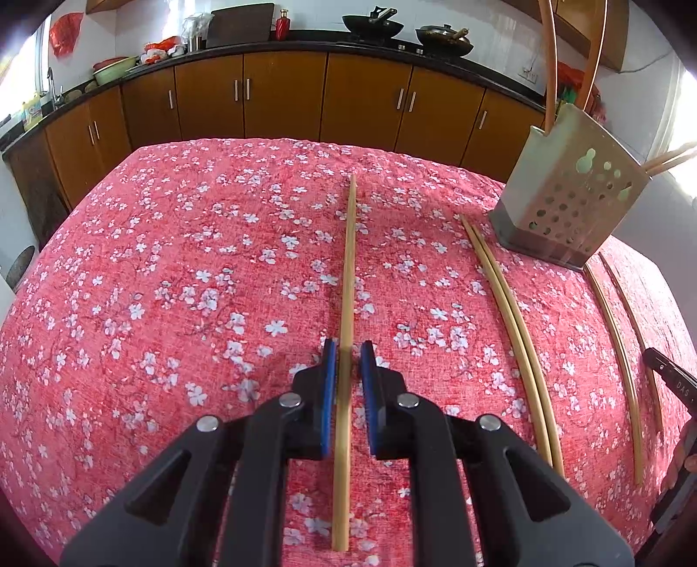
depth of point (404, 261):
17.5 cm
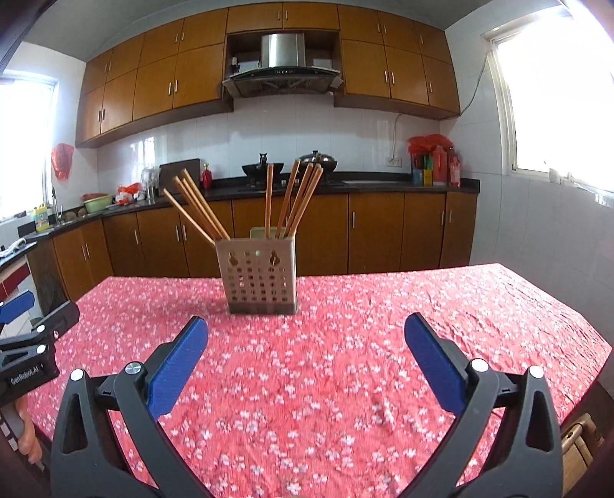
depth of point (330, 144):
188.4 cm
